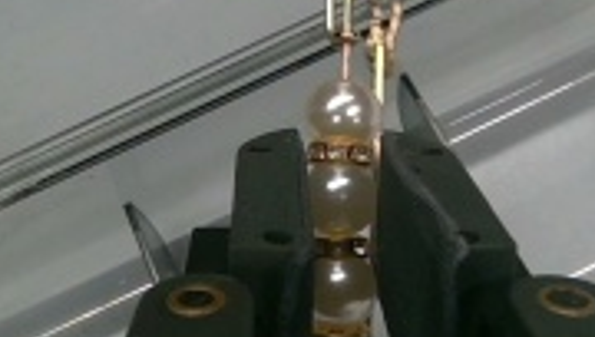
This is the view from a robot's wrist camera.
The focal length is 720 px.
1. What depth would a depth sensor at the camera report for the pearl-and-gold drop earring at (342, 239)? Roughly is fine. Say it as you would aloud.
Eleven centimetres.
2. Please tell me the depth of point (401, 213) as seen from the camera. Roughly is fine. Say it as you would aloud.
Ten centimetres.
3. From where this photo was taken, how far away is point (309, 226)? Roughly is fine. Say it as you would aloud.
Nine centimetres.
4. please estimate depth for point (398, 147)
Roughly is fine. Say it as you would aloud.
Ten centimetres.
